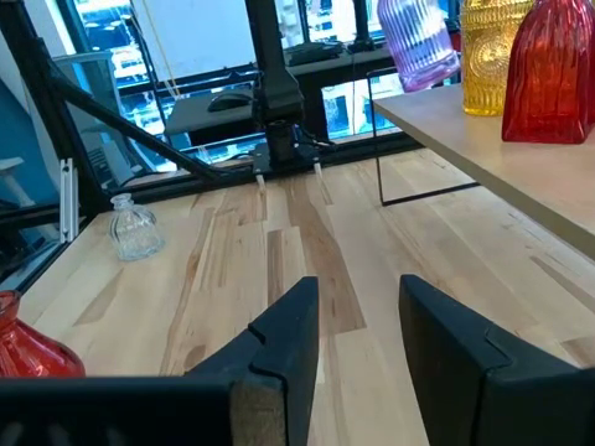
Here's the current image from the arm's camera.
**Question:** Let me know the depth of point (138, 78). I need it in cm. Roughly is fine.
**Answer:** 322cm.

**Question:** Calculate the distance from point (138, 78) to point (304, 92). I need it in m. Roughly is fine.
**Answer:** 2.57m.

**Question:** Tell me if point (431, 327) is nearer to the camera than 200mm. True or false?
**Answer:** True.

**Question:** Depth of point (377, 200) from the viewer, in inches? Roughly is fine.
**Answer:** 23in.

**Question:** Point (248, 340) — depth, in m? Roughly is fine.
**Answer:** 0.07m.

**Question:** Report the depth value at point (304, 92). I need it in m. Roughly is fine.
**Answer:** 1.12m.

